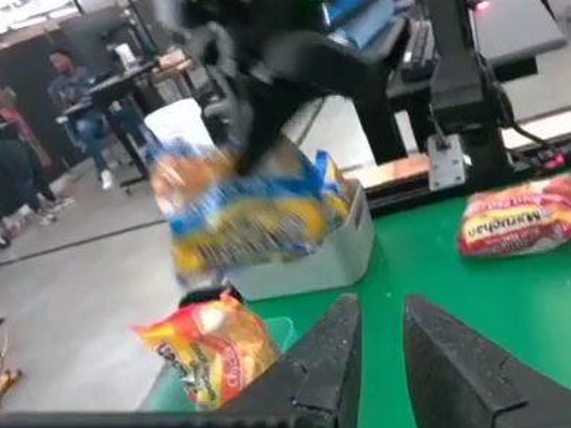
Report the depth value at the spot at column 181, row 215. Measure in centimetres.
36.3 cm

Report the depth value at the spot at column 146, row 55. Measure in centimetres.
444.1 cm

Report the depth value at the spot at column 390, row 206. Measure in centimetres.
66.6 cm

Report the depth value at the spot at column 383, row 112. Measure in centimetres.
101.2 cm

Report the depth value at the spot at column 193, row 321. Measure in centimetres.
43.4 cm

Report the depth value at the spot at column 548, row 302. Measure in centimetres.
41.2 cm

